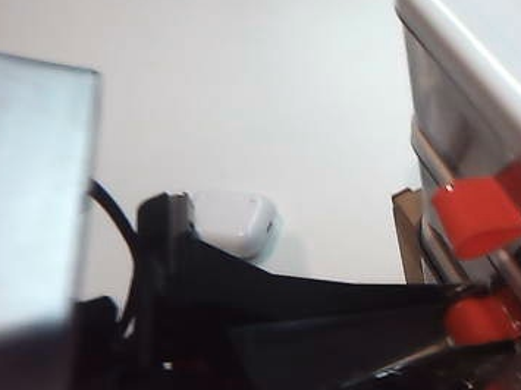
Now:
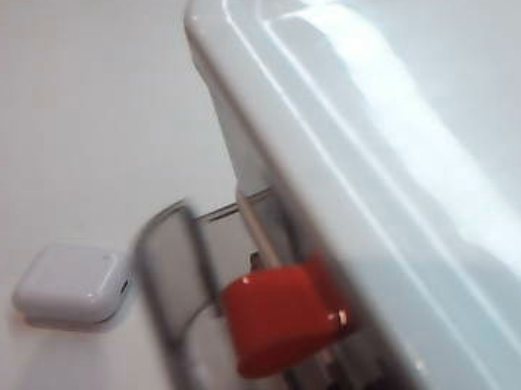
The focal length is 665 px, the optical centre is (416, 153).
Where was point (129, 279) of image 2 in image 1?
[273, 220]
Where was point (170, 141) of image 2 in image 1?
[294, 100]
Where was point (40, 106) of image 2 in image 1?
[175, 69]
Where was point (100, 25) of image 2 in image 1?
out of view
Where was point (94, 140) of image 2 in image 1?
[226, 99]
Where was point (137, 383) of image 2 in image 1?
hidden
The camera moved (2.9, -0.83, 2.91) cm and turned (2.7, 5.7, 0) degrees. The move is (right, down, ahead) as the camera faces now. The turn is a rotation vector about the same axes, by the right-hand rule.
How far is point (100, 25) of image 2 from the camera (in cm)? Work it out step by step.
Same point in image 1: out of view, so can't triangulate
Depth by eye ≈ 57.8 cm
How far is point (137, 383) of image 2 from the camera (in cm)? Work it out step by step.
Same point in image 1: hidden, so can't triangulate
Depth by eye ≈ 33.8 cm
